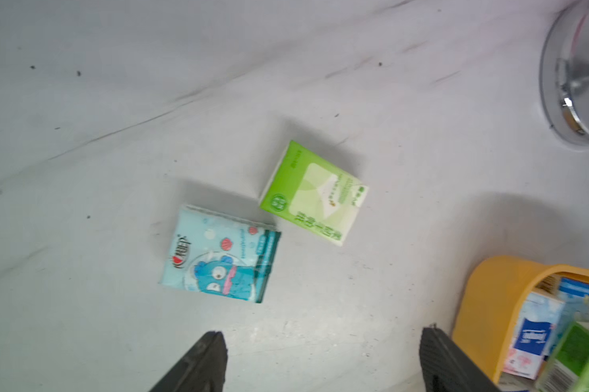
How far off are the gripper fingertips from the light green packet at x=586, y=366? In mm, please.
=> ~284 millimetres.
